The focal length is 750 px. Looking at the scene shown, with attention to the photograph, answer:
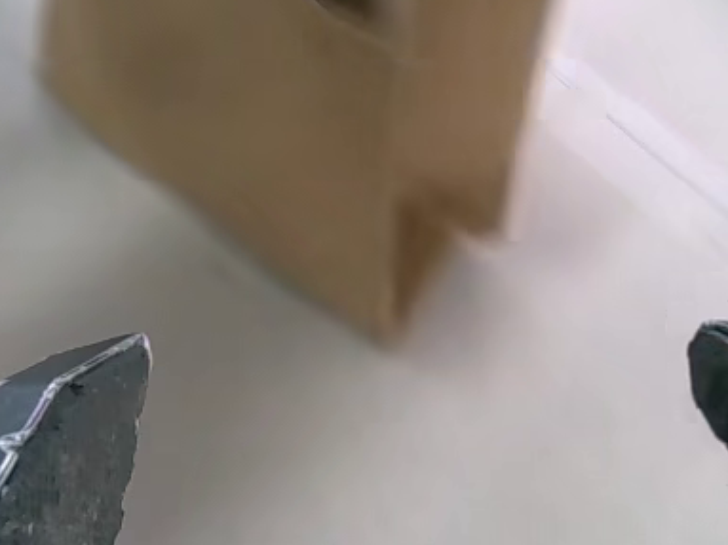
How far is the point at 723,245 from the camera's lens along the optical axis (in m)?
0.319

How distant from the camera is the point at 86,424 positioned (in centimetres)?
7.9

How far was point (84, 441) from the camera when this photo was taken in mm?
78

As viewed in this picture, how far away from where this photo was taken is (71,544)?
0.074 m

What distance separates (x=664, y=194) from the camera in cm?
32.8

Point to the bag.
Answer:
[270,65]

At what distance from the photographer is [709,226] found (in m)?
0.324

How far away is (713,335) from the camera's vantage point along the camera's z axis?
0.098 metres
